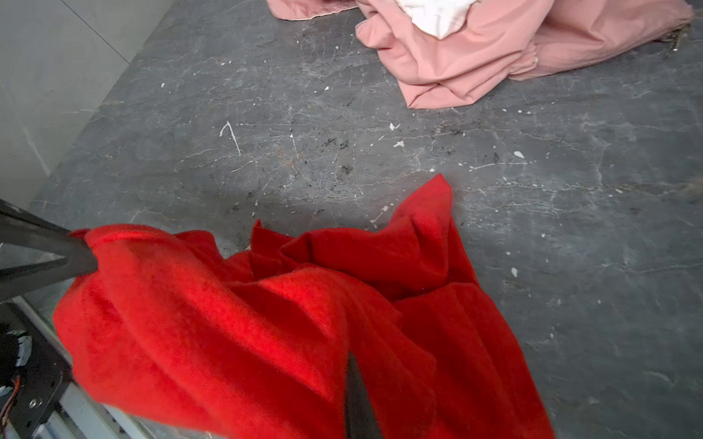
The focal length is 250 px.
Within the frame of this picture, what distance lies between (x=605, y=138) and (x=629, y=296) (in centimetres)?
12.5

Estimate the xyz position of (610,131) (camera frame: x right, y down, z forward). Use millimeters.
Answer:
(225, -72, 234)

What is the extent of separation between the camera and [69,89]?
48.5 centimetres

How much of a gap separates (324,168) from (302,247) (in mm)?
109

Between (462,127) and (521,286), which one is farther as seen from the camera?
(462,127)

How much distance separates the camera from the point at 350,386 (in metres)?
0.073

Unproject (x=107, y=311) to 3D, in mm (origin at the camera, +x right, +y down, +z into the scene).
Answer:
(-124, 44, 123)

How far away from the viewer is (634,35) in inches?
8.88

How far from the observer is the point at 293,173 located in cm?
30.0

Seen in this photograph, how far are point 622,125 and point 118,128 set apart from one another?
26.65 inches

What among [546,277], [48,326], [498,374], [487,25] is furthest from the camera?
[48,326]

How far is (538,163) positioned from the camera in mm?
239

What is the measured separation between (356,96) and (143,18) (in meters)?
0.613

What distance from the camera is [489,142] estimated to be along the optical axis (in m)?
0.256

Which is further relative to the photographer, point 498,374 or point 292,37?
point 292,37

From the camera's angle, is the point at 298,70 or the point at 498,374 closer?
the point at 498,374

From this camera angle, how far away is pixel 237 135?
0.345 metres

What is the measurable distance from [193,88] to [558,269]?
0.528 m

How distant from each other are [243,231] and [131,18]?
62.1cm

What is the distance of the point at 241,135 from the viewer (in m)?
0.343

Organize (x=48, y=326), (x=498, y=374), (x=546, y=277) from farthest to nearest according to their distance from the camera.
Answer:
(x=48, y=326), (x=546, y=277), (x=498, y=374)

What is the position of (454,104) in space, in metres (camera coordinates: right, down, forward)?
(0.109, -0.115, 0.277)

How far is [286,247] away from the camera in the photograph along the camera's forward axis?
0.219 m
